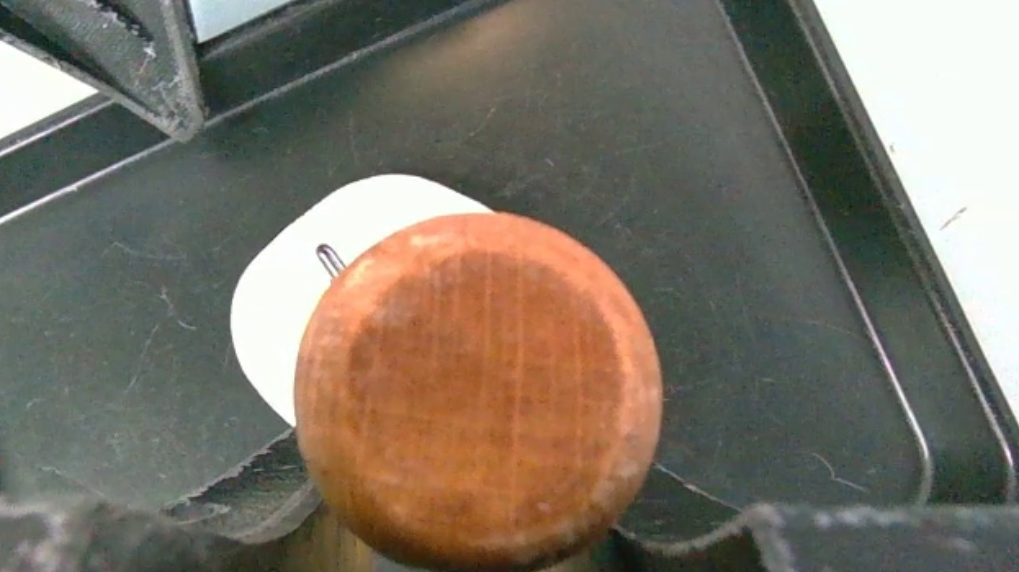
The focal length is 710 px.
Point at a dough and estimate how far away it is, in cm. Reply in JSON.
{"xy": [285, 296], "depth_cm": 24.3}
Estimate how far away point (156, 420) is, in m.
0.249
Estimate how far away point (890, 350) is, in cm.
21.4
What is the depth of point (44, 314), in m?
0.259
